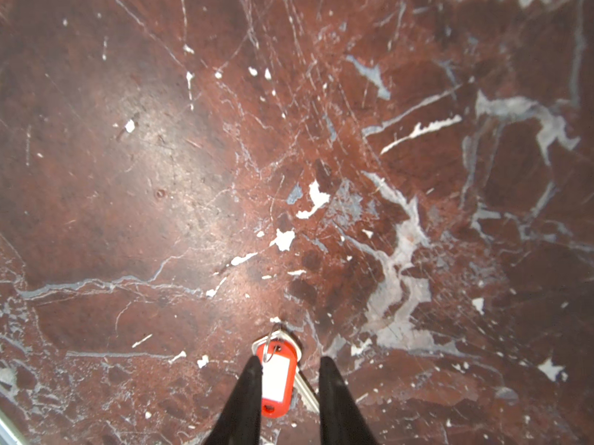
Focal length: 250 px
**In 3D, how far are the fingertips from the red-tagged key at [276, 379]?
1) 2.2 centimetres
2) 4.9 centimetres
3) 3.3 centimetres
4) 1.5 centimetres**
2

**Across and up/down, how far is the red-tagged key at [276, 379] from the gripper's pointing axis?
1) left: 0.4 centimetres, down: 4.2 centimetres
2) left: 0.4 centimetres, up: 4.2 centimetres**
1

